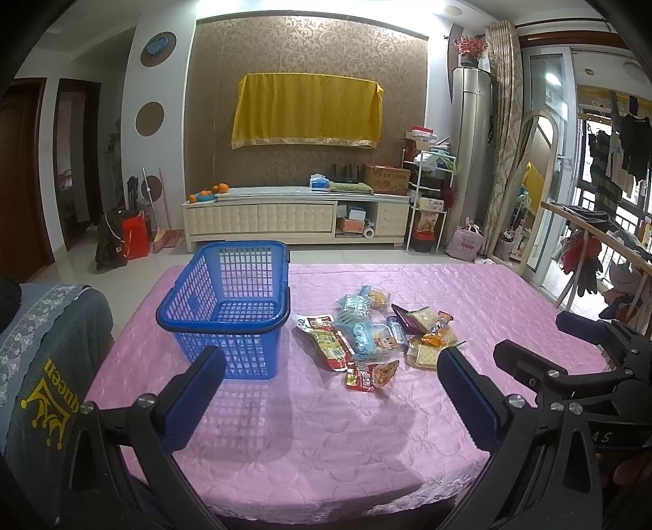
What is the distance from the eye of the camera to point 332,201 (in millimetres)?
1719

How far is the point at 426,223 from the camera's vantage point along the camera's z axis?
1875 mm

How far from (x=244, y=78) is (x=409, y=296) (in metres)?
1.937

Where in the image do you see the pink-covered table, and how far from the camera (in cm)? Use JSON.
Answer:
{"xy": [326, 440], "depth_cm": 26.3}

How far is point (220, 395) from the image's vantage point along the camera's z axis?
303mm

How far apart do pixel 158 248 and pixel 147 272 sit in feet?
1.238

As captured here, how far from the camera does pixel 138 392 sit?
0.268m

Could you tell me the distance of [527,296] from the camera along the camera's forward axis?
58.9 centimetres

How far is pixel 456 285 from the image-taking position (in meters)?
0.627

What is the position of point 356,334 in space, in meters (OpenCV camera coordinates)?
(0.044, 0.100, 0.401)

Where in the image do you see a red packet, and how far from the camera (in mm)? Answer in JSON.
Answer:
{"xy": [372, 375], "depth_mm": 354}

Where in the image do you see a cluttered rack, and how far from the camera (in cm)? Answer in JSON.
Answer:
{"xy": [428, 195], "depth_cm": 177.3}

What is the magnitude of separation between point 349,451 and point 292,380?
0.139 metres

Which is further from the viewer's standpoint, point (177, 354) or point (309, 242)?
point (309, 242)

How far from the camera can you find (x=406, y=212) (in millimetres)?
1854

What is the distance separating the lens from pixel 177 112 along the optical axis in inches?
56.26

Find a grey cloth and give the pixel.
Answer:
(45, 366)

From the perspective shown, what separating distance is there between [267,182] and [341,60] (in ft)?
4.044

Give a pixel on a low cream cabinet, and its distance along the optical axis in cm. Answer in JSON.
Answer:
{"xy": [294, 216], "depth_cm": 172.5}

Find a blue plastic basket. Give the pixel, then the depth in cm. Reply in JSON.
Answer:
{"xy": [227, 310], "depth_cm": 47.8}

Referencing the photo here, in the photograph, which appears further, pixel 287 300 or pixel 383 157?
pixel 383 157

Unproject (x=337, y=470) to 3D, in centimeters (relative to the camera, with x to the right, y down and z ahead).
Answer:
(0.9, 22.9, 22.6)

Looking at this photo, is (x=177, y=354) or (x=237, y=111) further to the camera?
(x=237, y=111)
